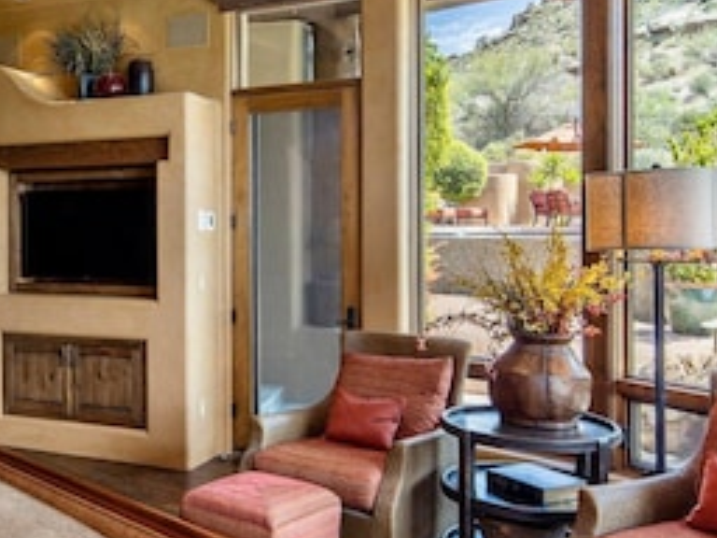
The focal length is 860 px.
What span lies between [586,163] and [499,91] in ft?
2.21

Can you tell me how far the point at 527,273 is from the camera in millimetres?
3608

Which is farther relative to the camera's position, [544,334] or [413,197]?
[413,197]

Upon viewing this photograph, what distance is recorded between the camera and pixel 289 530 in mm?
3219

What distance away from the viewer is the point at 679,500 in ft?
10.4

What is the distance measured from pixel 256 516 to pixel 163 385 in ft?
6.97

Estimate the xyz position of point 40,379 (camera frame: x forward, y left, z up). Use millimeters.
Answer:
(5414, 2095, -732)

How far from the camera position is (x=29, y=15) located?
5.68m

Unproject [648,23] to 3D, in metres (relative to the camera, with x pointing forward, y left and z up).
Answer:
(4.23, -1.27, 1.12)

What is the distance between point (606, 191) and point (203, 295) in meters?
2.60

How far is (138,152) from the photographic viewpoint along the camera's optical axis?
5.18 m

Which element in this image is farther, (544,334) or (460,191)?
(460,191)

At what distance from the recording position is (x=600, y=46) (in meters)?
4.30

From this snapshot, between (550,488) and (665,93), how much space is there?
6.02 ft

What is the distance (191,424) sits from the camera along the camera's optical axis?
5150 millimetres

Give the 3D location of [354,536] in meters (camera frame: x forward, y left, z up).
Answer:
(3.57, 0.04, -1.07)

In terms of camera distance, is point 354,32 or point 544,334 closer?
point 544,334

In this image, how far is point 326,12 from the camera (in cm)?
525

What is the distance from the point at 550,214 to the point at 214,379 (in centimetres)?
222

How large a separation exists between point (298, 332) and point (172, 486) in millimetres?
1205

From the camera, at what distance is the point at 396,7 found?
4.93 metres
